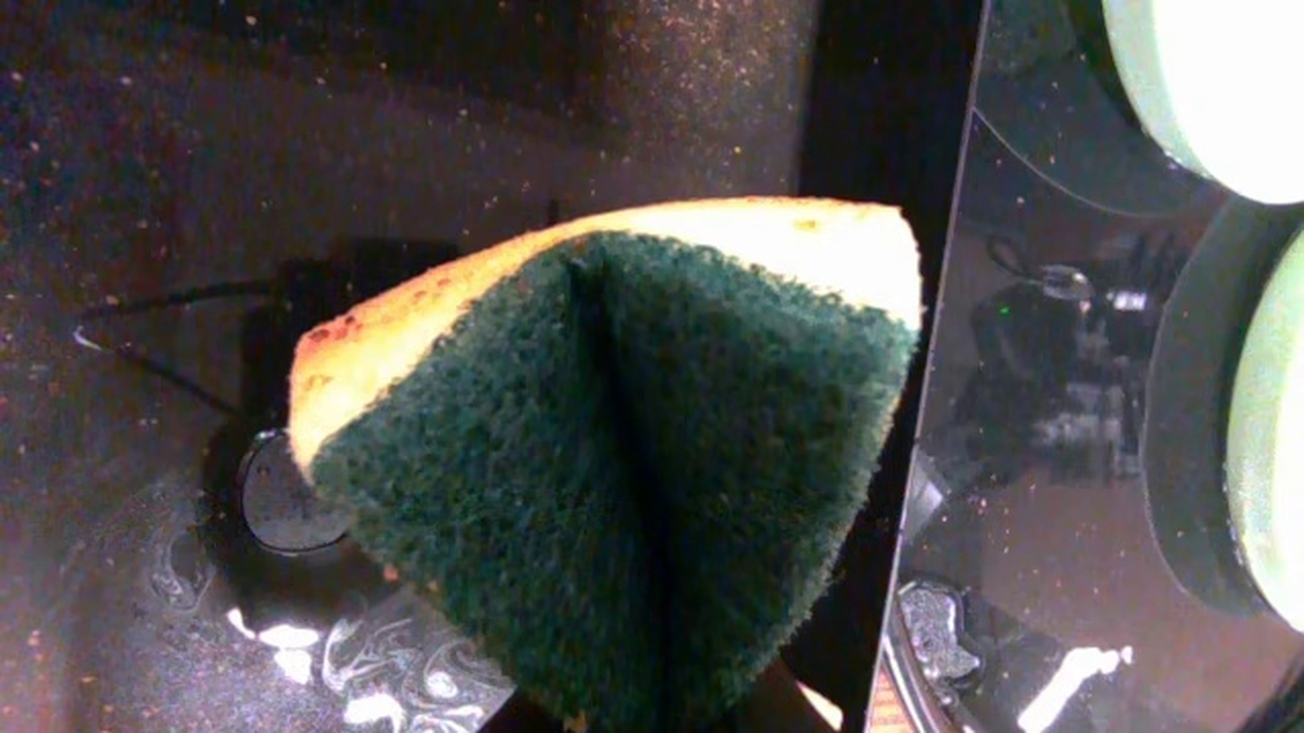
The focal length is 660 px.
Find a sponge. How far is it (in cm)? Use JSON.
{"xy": [591, 416], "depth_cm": 6.7}
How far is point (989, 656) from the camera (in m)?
0.19
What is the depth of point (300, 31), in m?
0.11
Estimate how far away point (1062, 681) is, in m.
0.21
